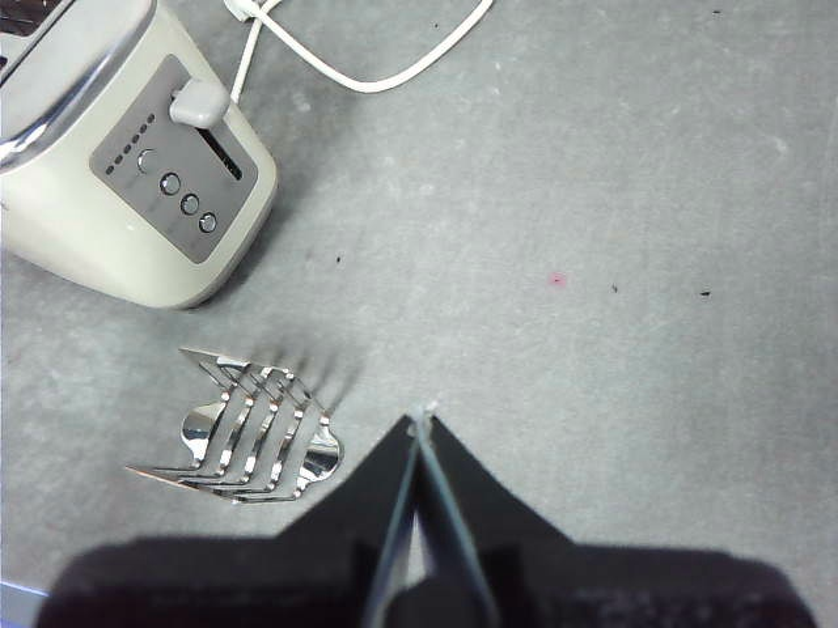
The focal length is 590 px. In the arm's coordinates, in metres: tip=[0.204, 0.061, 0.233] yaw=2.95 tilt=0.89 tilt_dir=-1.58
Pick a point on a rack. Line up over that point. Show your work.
Rack: pixel (250, 433)
Spot straight below the gripper: (514, 549)
Error right in the picture ≈ -0.167 m
Error up in the picture ≈ 0.074 m
Picture right, in the arm's axes = (cos(yaw), sin(yaw)) = (cos(2.95), sin(2.95)) = (-0.982, 0.190)
Picture up, in the arm's axes = (-sin(yaw), cos(yaw)) = (-0.190, -0.982)
Move = error right * picture right + error up * picture up = -0.167 * (-0.982, 0.190) + 0.074 * (-0.190, -0.982) = (0.150, -0.104) m
Target = tip + move = (0.204, 0.061) + (0.150, -0.104) = (0.354, -0.043) m
Distance to move = sqrt(0.150^2 + (-0.104)^2) = 0.183 m
Lined up before the move (within 0.02 m)? 0.183 >= 0.02, so no
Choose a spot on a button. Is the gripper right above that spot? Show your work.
Button: pixel (170, 185)
Spot straight below the gripper: (514, 549)
Error right in the picture ≈ -0.182 m
Error up in the picture ≈ 0.195 m
Picture right, in the arm's axes = (cos(yaw), sin(yaw)) = (cos(2.95), sin(2.95)) = (-0.982, 0.190)
Picture up, in the arm's axes = (-sin(yaw), cos(yaw)) = (-0.190, -0.982)
Move = error right * picture right + error up * picture up = -0.182 * (-0.982, 0.190) + 0.195 * (-0.190, -0.982) = (0.142, -0.226) m
Target = tip + move = (0.204, 0.061) + (0.142, -0.226) = (0.346, -0.165) m
Distance to move = sqrt(0.142^2 + (-0.226)^2) = 0.267 m
Lined up (within 0.02 m)? 0.267 >= 0.02, so no
